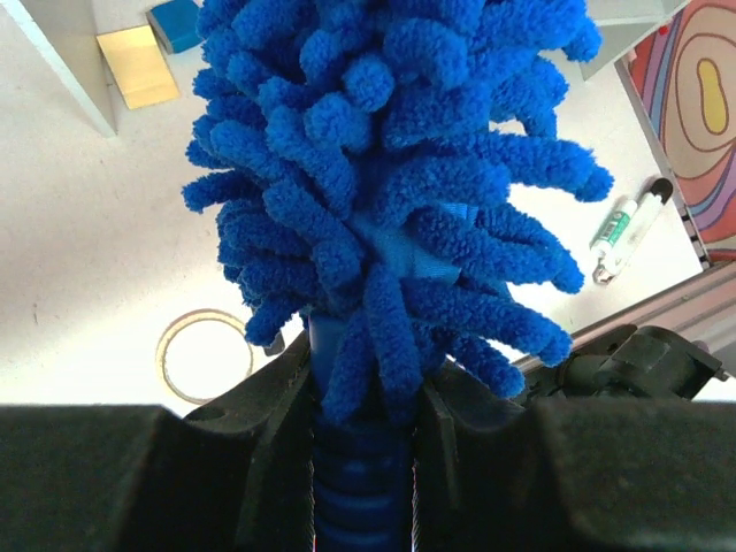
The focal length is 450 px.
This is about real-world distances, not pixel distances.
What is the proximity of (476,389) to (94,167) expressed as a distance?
459 mm

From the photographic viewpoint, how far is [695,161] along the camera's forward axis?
61.6cm

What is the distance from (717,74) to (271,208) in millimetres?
689

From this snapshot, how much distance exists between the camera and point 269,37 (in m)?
0.088

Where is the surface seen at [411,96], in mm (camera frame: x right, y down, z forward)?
(7, -31, 79)

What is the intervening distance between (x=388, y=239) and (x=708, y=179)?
701 millimetres

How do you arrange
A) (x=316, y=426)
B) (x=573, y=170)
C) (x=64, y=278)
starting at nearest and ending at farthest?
1. (x=573, y=170)
2. (x=316, y=426)
3. (x=64, y=278)

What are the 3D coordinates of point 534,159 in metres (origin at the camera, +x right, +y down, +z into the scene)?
(0.029, -0.020, 0.079)

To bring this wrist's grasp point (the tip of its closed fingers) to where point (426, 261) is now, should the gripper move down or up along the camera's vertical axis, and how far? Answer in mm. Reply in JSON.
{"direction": "up", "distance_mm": 21}

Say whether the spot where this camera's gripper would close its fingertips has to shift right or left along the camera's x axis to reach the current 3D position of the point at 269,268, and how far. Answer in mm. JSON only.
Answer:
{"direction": "left", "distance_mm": 20}

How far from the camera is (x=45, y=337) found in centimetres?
39.9

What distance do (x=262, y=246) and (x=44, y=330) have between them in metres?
0.406

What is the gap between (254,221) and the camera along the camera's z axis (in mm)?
98

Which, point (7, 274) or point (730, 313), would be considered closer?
point (7, 274)

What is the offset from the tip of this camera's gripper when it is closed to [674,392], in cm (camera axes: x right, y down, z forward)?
(25.5, 7.9, 22.0)

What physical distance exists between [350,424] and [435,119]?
0.205 feet

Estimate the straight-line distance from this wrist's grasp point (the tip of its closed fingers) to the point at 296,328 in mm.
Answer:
310

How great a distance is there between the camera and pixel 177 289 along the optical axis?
431 millimetres

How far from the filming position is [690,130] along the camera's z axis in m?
0.607

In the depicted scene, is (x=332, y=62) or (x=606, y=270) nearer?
(x=332, y=62)

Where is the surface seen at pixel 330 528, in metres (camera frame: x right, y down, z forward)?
(-0.008, 0.057, 0.101)

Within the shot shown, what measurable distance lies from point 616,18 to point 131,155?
498mm

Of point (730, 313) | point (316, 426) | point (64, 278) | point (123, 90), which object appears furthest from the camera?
point (730, 313)

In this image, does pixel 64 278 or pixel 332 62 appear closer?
pixel 332 62

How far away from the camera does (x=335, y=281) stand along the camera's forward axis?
89mm

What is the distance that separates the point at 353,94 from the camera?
0.078 metres

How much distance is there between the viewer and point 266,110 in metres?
0.087
